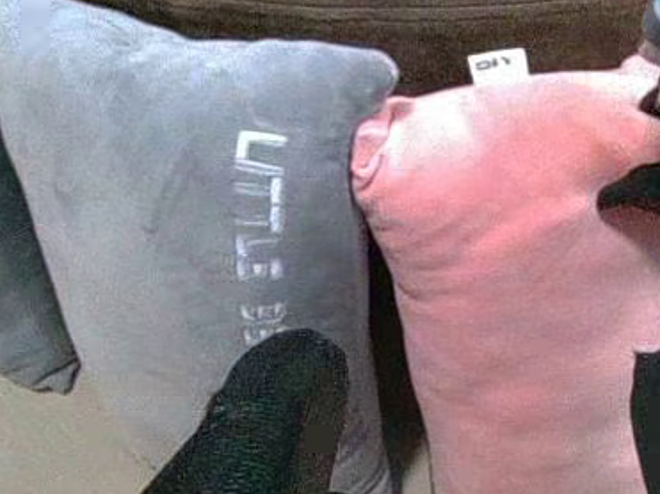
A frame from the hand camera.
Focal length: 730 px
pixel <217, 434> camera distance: 0.07 m.
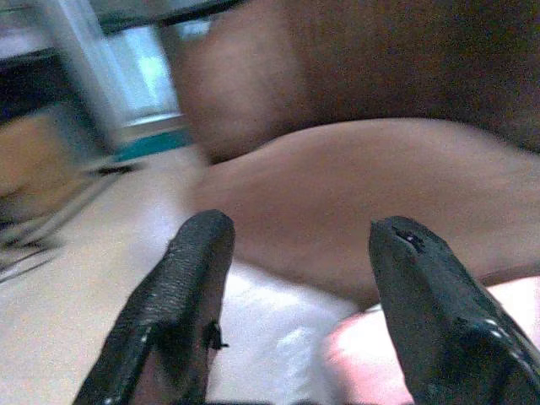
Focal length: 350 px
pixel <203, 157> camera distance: 0.87 m.
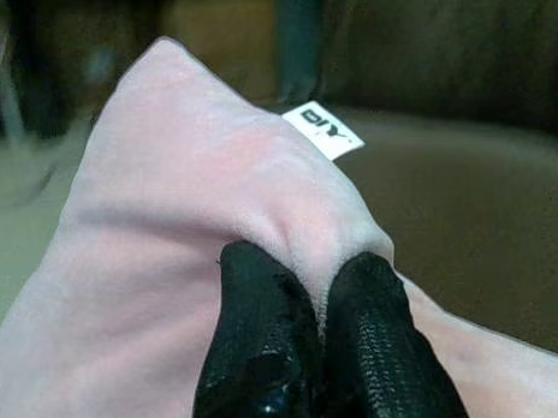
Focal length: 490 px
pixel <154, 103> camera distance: 0.16 m.
